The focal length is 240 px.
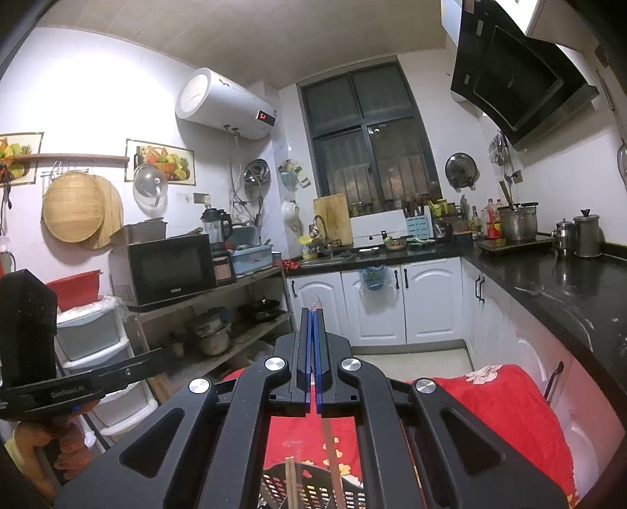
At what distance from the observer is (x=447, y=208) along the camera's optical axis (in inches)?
66.86

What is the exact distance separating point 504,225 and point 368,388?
4.267ft

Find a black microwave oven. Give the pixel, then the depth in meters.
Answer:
(169,270), 0.899 meters

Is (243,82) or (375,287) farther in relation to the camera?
(243,82)

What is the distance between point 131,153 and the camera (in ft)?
3.498

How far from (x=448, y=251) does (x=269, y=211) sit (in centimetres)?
150.9

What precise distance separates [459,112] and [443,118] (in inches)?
6.93

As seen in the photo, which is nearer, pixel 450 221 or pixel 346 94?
pixel 450 221

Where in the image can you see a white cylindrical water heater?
(223,104)

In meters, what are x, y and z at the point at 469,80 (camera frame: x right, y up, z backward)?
(0.864, 0.965, -0.830)

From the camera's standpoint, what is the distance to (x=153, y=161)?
4.007 ft

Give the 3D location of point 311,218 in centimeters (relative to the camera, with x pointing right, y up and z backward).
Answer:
(-0.1, 36.3, -226.8)

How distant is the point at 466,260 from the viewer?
3.866 ft

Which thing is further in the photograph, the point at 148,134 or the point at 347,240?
the point at 347,240

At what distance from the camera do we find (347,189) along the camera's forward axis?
2254 mm

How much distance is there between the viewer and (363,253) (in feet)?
6.178

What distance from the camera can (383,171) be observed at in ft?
6.821

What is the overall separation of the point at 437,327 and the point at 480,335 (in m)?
0.504

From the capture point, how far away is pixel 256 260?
1.622 m
